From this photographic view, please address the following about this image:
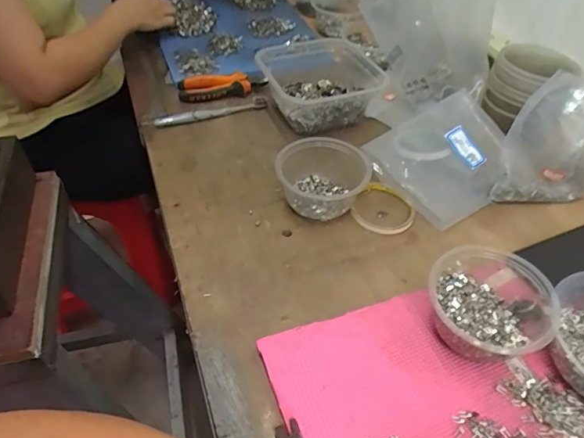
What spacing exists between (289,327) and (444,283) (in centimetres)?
16.1

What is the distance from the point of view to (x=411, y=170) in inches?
23.65

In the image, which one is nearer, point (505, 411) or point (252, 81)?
point (505, 411)

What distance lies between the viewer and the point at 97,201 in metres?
0.961

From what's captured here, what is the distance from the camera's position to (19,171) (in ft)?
1.900

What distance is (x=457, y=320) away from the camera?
0.414m

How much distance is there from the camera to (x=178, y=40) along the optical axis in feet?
2.781

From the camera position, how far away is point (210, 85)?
2.408 feet

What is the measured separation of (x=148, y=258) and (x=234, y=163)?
21.56 inches

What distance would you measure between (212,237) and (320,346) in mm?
200

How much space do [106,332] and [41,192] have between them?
1.679 ft

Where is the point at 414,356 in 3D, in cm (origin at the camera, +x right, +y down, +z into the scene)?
(11.8, 13.3, 43.6)

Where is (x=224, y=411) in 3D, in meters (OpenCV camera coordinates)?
(-0.061, 0.173, 0.406)

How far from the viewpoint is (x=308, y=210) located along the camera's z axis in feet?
1.859

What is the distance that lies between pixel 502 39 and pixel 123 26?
646mm

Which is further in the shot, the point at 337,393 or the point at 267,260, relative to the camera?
the point at 267,260

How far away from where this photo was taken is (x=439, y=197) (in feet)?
1.937

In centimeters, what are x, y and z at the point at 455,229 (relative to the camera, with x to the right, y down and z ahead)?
(20.2, 1.3, 56.2)

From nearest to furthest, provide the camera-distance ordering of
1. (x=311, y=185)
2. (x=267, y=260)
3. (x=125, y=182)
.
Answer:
(x=267, y=260) → (x=311, y=185) → (x=125, y=182)

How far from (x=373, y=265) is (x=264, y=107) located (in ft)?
1.140

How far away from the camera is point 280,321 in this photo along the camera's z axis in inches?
18.52

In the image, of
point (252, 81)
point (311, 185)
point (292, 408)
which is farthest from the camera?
point (252, 81)
